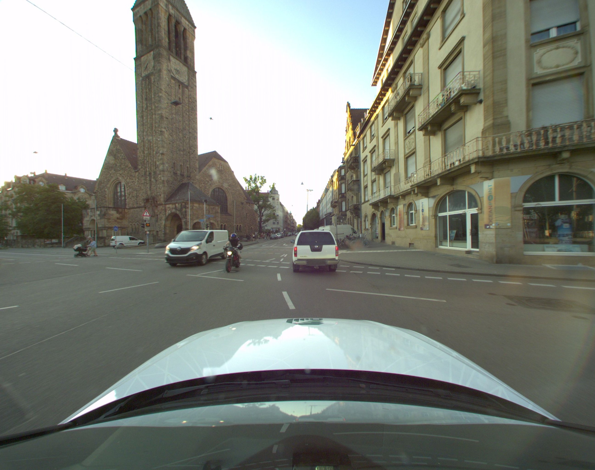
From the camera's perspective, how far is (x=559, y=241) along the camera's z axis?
9.68 metres

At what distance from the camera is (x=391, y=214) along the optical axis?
21900 mm

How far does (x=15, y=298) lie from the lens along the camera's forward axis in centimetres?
594

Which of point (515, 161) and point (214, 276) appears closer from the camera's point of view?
point (214, 276)

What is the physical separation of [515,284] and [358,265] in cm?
565

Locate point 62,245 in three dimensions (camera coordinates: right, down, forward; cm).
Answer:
(-4747, 229, 4416)

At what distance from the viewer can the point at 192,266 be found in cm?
1164

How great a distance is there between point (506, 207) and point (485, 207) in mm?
768

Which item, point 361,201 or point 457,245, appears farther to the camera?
point 361,201

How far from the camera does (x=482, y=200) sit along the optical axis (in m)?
10.7

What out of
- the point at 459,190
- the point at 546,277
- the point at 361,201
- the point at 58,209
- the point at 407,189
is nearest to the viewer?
the point at 546,277

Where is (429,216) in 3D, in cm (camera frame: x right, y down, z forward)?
(873, -118, 1523)

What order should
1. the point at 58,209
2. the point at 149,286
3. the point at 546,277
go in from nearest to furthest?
the point at 149,286 → the point at 546,277 → the point at 58,209

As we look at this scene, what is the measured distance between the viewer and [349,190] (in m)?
36.4

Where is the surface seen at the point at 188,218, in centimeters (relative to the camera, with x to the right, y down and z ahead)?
(-1763, -226, 3456)

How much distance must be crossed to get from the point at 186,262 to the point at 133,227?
37.9 metres

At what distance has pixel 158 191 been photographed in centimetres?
3686

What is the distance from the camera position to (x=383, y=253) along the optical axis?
49.8 feet

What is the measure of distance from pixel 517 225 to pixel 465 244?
2998mm

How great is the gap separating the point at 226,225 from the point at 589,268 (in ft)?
170

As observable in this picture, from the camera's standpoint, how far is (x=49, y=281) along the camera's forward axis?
834 centimetres

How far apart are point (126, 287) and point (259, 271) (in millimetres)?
4478

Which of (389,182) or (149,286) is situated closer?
(149,286)
